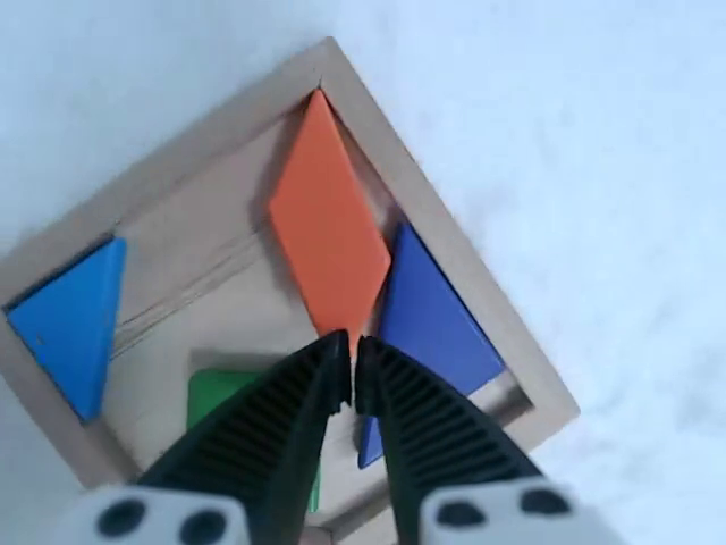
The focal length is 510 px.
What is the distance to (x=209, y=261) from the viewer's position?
0.449ft

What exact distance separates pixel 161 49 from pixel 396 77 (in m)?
0.061

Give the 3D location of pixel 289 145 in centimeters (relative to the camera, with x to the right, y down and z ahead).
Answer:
(-2.3, -3.4, 13.6)

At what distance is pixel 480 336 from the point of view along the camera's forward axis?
0.140 metres

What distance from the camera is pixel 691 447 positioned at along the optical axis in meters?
0.148

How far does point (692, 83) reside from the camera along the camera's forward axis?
0.135 metres

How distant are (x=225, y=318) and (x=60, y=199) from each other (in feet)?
0.176

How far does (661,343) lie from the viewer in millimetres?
143

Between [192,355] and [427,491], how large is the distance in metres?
0.084

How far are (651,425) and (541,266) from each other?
0.056m

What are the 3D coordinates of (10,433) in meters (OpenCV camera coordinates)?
(-0.100, 0.044, 0.140)

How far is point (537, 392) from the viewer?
14.2cm

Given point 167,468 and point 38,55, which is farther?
point 38,55

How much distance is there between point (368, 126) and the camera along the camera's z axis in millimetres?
130

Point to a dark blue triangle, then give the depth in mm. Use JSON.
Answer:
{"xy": [436, 323], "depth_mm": 140}

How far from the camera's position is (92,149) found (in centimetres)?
13.5
